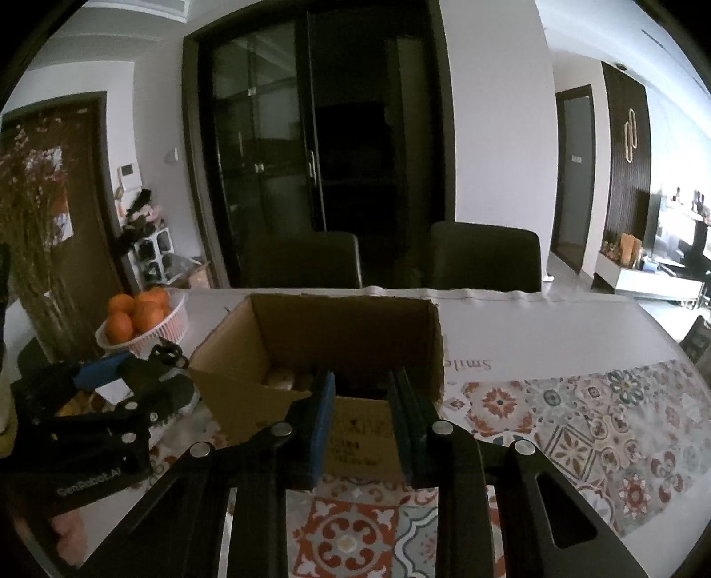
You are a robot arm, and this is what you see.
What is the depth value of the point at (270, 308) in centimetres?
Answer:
~33.4 cm
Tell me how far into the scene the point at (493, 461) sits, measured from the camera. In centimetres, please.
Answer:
~6.5 cm
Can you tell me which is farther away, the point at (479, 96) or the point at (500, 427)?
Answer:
the point at (479, 96)
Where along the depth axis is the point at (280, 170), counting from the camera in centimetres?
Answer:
~140.4 cm
